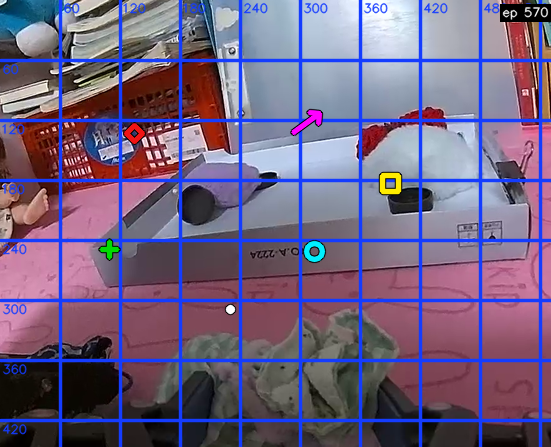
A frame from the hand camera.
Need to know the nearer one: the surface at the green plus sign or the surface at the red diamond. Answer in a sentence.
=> It's the surface at the green plus sign.
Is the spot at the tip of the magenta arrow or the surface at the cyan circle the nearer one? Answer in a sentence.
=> The surface at the cyan circle is in front.
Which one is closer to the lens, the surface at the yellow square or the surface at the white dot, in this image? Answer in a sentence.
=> The nearer one is the surface at the white dot.
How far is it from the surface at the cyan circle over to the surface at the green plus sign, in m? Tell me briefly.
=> approx 0.148 m
